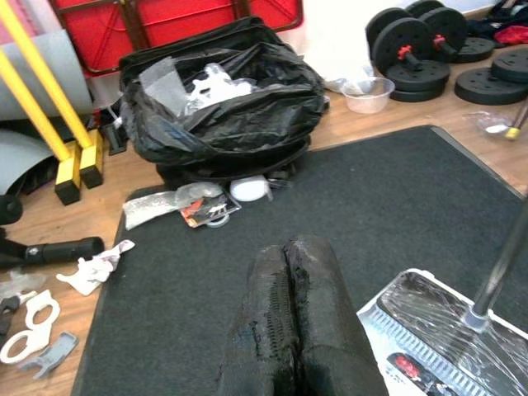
**Question:** is the black bag at column 242, row 136 thinner than 900 mm across
True or false?
**Answer:** True.

